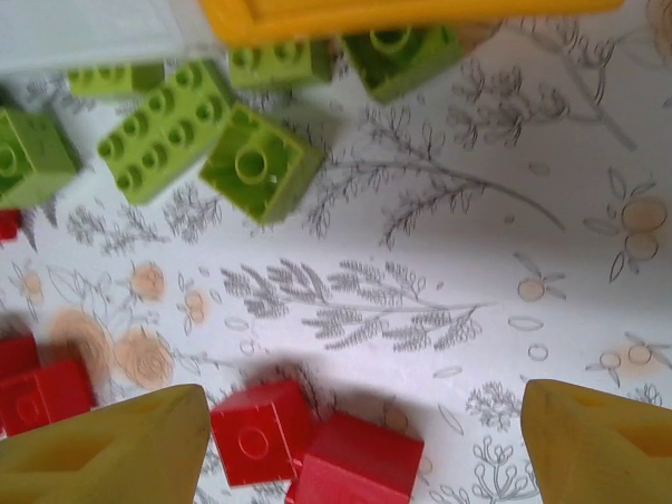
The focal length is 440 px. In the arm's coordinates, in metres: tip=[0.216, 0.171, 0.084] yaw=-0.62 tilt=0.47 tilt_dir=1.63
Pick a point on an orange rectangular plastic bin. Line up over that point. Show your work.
Orange rectangular plastic bin: at (253, 7)
Spot straight below the gripper: (423, 316)
Offset right in the picture ≈ -0.043 m
Offset up in the picture ≈ 0.102 m
Picture right, in the arm's axes = (cos(yaw), sin(yaw)) = (cos(-0.62), sin(-0.62)) = (0.814, -0.581)
Picture up, in the arm's axes = (-sin(yaw), cos(yaw)) = (0.581, 0.814)
Move = offset right · picture right + offset up · picture up = -0.043 · (0.814, -0.581) + 0.102 · (0.581, 0.814) = (0.024, 0.108) m
New position = tip + move = (0.216, 0.171) + (0.024, 0.108) = (0.240, 0.279) m
Distance to move = √(0.024² + 0.108²) = 0.111 m
Already lined up (within 0.02 m)? 0.111 ≥ 0.02, so no
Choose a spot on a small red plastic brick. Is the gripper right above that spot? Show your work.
Small red plastic brick: at (263, 425)
Spot straight below the gripper: (423, 316)
Offset right in the picture ≈ -0.056 m
Offset up in the picture ≈ -0.039 m
Picture right, in the arm's axes = (cos(yaw), sin(yaw)) = (cos(-0.62), sin(-0.62)) = (0.814, -0.581)
Picture up, in the arm's axes = (-sin(yaw), cos(yaw)) = (0.581, 0.814)
Move = offset right · picture right + offset up · picture up = -0.056 · (0.814, -0.581) + (-0.039) · (0.581, 0.814) = (-0.068, 0.001) m
New position = tip + move = (0.216, 0.171) + (-0.068, 0.001) = (0.148, 0.172) m
Distance to move = √((-0.068)² + 0.001²) = 0.068 m
Lined up (within 0.02 m)? 0.068 ≥ 0.02, so no
